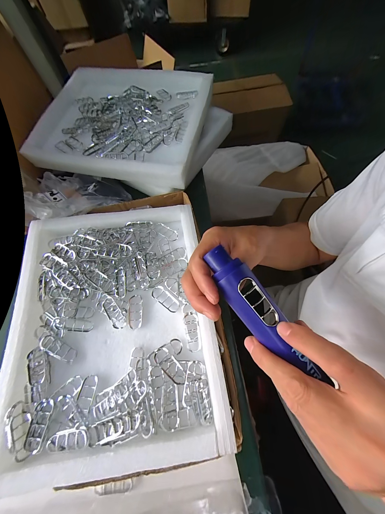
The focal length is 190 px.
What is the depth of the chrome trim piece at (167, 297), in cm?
29.4
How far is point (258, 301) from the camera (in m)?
0.17
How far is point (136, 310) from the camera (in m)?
0.29
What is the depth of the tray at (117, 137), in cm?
42.2
